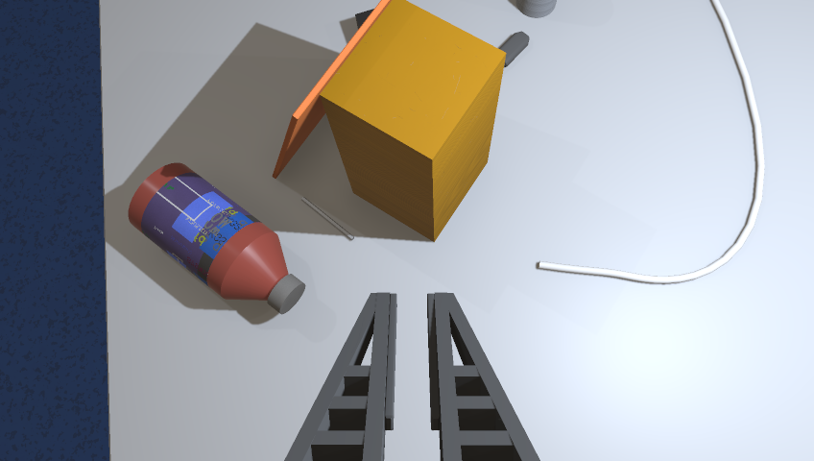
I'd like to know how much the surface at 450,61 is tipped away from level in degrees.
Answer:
0
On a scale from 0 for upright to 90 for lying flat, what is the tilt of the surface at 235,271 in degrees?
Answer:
50
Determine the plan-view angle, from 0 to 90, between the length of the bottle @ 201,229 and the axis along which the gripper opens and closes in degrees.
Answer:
37
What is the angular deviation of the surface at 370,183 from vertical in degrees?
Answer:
0
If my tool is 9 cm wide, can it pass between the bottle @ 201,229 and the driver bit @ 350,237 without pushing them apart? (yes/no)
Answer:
no
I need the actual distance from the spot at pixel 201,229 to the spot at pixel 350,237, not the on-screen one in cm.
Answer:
12
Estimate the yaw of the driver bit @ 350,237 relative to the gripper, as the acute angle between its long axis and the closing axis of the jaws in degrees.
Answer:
40
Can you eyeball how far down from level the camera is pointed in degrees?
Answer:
72
